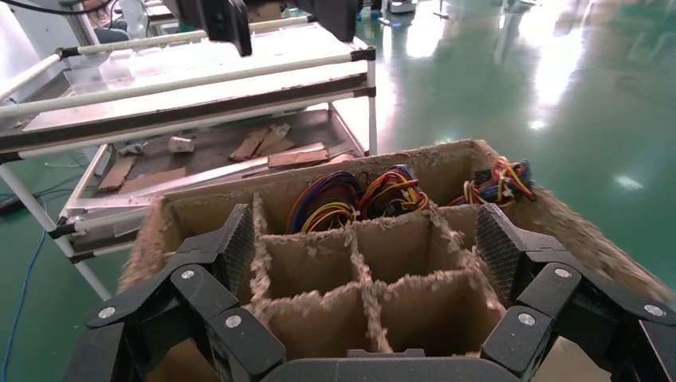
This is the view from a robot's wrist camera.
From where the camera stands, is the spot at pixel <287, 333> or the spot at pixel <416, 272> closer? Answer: spot at pixel <287, 333>
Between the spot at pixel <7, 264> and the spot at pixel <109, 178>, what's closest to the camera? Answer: spot at pixel <109, 178>
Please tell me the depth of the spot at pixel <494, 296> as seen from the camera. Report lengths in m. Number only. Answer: 0.28
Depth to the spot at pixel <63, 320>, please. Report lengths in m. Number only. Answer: 1.42
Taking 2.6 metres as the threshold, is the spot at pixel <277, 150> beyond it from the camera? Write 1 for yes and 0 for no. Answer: 0
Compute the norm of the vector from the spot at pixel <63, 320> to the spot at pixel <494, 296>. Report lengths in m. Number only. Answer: 1.77
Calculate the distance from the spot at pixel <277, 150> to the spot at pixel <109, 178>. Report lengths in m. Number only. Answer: 0.70
